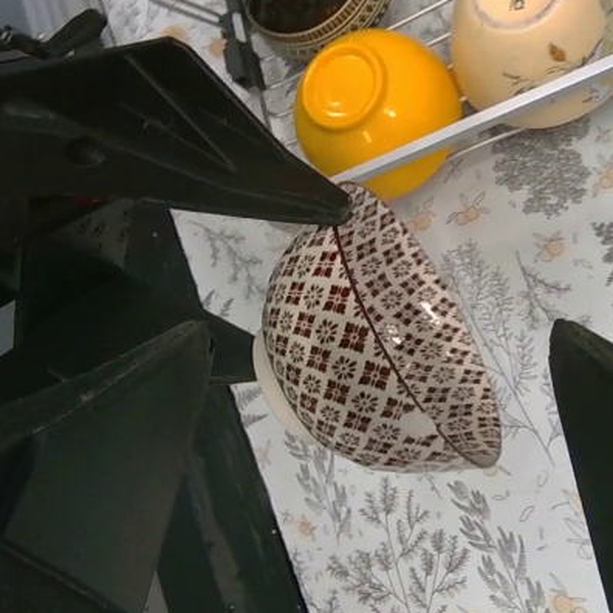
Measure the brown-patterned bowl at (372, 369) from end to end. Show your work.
Physical span ≈ 8.5 cm
Endpoints: (302, 231), (421, 471)
Span in pixels = √((421 − 302)² + (471 − 231)²) = 268 px
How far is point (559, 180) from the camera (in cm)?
39.9
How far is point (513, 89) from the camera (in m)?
0.332
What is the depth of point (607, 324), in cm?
37.7
